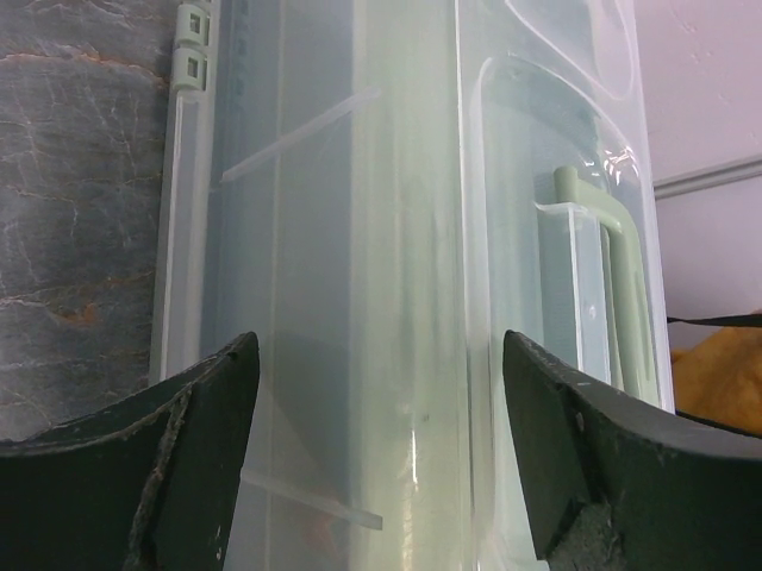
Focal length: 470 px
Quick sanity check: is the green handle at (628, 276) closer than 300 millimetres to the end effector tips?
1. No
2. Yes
2.
